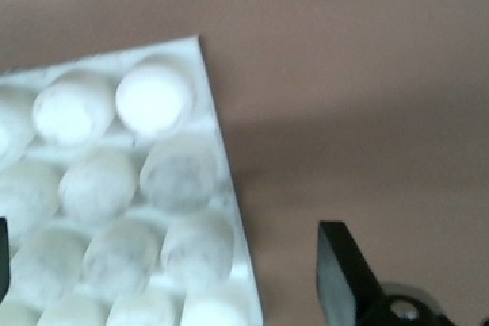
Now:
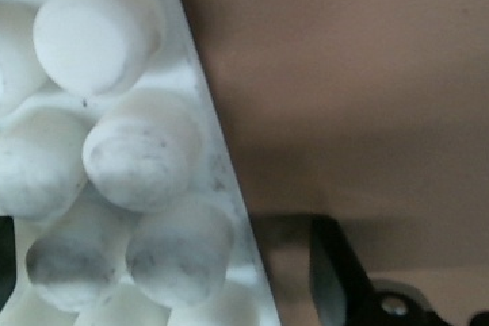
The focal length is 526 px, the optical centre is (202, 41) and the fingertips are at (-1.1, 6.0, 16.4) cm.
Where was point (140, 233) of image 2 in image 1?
[174, 233]
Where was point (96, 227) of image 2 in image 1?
[138, 231]
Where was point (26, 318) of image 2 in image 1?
[73, 309]
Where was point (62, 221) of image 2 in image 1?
[116, 227]
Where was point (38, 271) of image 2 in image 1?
[94, 267]
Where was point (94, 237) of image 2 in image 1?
[136, 238]
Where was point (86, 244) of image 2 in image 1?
[131, 244]
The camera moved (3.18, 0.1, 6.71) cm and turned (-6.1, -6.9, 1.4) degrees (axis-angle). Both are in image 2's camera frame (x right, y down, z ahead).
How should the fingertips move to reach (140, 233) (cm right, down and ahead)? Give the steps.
Same point in image 1: (174, 233)
Lens distortion: small
With the camera's turn undone = (174, 233) rotated by (6.1, 6.9, -1.4) degrees = (241, 172)
Disparity in x = 241 - 140 = 101 px
Pixels from centre = 241 - 202 = 39 px
Depth = (focal length * move right - pixels from centre * move ahead) / disparity = (526 * 3.18 - 39 * 6.71) / 101 = (1672.68 - 261.69) / 101 = 1410.99 / 101 = 14.0 cm
Right of the camera = (x - centre x) * depth / focal length = (140 - 202) * 14.0 / 526 = -1.7 cm
Down from the camera = (y - centre y) * depth / focal length = (233 - 41) * 14.0 / 526 = 5.1 cm
From the fingertips = (right, down, depth) - fingertips = (-1.7, 5.1, 14.0) - (-1.1, 6.0, 16.4) = (-0.6, -0.9, -2.4) cm
Between the fingers? maybe
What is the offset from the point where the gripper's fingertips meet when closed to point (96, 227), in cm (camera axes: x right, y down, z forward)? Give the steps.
Same point in image 1: (138, 231)
Lens distortion: small
With the camera's turn undone = (138, 231) rotated by (6.1, 6.9, -1.4) degrees = (207, 169)
Disparity in x = 207 - 96 = 111 px
Pixels from centre = 207 - 202 = 5 px
Depth = (focal length * move right - pixels from centre * move ahead) / disparity = (526 * 3.18 - 5 * 6.71) / 111 = (1672.68 - 33.55) / 111 = 1639.13 / 111 = 14.8 cm
Right of the camera = (x - centre x) * depth / focal length = (96 - 202) * 14.8 / 526 = -3.0 cm
Down from the camera = (y - centre y) * depth / focal length = (227 - 41) * 14.8 / 526 = 5.2 cm
From the fingertips = (right, down, depth) - fingertips = (-3.0, 5.2, 14.8) - (-1.1, 6.0, 16.4) = (-1.9, -0.8, -1.6) cm
Between the fingers? yes
